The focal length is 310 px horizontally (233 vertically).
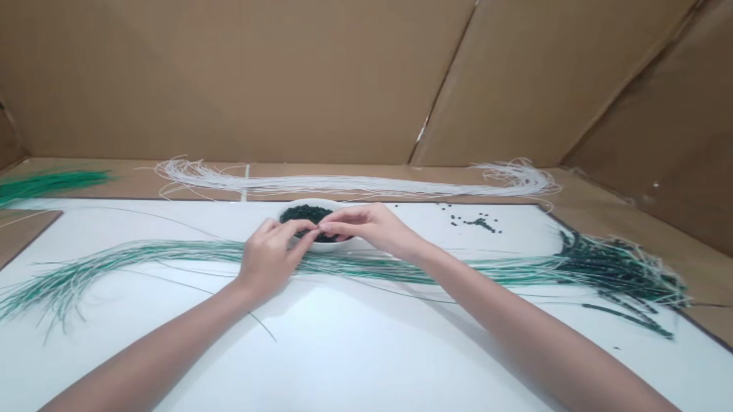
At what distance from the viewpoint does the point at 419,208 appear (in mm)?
571

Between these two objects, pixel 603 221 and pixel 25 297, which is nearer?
pixel 25 297

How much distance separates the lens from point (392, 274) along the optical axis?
0.41 meters

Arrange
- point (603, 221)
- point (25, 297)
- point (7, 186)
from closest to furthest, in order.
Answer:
point (25, 297) → point (7, 186) → point (603, 221)

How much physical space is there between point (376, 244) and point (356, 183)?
27.2cm

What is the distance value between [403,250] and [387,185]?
0.29 metres

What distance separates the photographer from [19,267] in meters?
0.28

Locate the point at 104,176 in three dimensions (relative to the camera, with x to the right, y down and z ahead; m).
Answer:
(-0.464, -0.070, 0.461)

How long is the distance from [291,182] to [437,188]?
0.27m

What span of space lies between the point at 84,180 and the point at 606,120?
0.99 meters

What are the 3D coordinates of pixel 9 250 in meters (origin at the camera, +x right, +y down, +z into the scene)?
(-0.434, 0.077, 0.290)

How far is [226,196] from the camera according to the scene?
0.49 meters

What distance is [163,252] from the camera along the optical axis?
347 millimetres

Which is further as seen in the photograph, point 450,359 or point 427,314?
point 427,314

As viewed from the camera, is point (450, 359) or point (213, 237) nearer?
point (450, 359)

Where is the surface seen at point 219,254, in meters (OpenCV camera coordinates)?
(-0.182, 0.082, 0.364)

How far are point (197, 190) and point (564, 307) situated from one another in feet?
1.75

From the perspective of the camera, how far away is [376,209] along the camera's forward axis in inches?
14.14

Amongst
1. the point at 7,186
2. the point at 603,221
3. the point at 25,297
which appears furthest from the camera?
the point at 603,221

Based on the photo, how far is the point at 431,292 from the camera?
1.317ft

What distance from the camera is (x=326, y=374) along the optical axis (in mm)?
282

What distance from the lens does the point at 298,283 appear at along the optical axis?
36.0cm

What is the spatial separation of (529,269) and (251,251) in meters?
0.35
